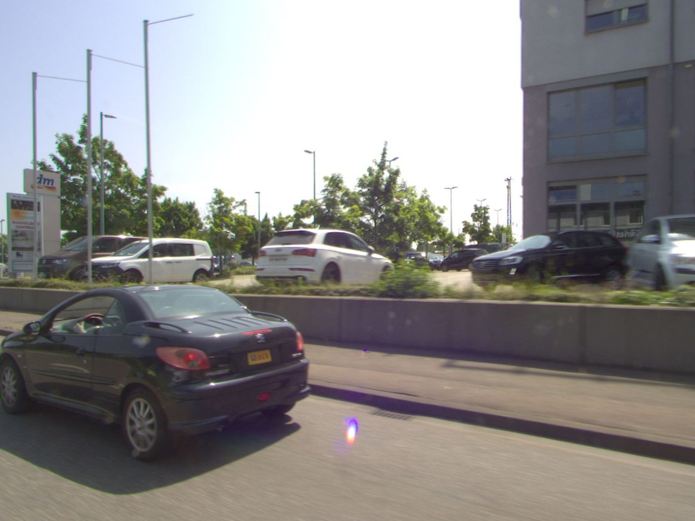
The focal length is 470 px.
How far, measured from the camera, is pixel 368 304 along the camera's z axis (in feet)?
27.8

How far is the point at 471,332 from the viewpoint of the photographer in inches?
289

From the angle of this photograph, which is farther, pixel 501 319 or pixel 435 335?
pixel 435 335

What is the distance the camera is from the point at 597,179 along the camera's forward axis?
52.1 feet

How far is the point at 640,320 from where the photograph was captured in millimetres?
6028

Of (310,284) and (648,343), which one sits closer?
(648,343)

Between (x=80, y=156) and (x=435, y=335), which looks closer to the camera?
(x=435, y=335)

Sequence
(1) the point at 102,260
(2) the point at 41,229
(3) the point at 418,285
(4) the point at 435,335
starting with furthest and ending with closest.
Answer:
(2) the point at 41,229 → (1) the point at 102,260 → (3) the point at 418,285 → (4) the point at 435,335

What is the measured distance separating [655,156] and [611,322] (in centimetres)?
1162

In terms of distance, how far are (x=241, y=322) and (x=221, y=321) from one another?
270mm

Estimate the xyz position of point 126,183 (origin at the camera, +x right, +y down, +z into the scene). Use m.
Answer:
(-12.70, -4.27, 28.05)

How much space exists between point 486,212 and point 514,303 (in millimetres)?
45082

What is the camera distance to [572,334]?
6.49 m

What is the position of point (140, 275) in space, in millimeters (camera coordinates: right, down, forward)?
(-7003, 499, 16406)

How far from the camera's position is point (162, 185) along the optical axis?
30183 mm

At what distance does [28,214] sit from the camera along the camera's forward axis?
19.2 meters

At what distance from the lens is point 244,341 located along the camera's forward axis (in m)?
3.67

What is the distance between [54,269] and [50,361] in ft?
47.5

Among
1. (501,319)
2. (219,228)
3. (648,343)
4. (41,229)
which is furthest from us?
(219,228)

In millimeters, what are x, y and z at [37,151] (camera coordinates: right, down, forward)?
(-10415, -3510, 16554)

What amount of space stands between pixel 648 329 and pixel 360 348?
14.4ft

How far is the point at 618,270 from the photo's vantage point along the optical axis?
12.1 metres

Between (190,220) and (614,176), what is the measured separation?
160 feet
